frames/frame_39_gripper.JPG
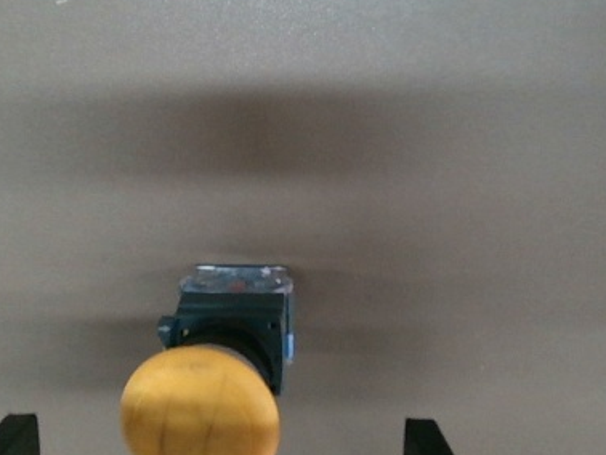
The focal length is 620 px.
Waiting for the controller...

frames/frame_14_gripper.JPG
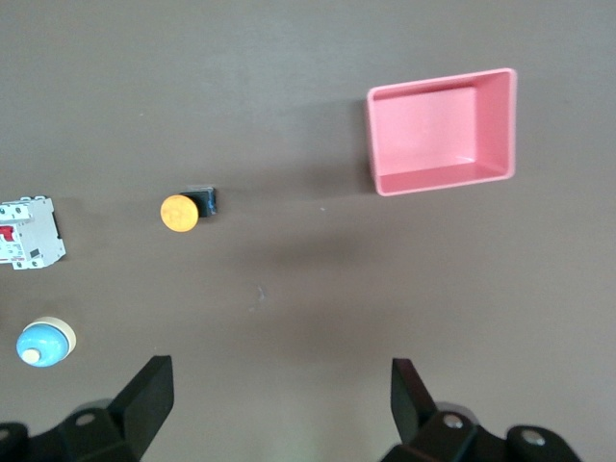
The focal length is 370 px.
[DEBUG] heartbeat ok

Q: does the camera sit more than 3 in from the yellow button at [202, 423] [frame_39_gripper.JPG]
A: Yes
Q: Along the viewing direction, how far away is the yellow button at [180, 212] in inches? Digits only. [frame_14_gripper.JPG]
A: 14.9
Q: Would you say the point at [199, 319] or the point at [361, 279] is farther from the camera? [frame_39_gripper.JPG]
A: point at [361, 279]
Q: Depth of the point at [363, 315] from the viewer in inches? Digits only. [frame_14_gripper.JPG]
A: 20.2
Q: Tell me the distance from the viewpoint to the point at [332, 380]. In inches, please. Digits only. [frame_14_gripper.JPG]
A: 21.4
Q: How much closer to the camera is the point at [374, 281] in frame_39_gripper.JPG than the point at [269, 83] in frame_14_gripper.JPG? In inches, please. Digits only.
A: 7.8
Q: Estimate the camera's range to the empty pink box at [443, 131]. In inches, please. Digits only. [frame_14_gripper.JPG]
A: 17.4
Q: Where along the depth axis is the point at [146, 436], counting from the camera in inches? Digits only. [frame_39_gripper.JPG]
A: 5.7
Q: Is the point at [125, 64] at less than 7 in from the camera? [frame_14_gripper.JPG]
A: No
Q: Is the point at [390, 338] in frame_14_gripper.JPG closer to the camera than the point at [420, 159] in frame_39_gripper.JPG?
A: No
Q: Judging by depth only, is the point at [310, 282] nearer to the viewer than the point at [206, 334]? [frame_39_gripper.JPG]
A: No
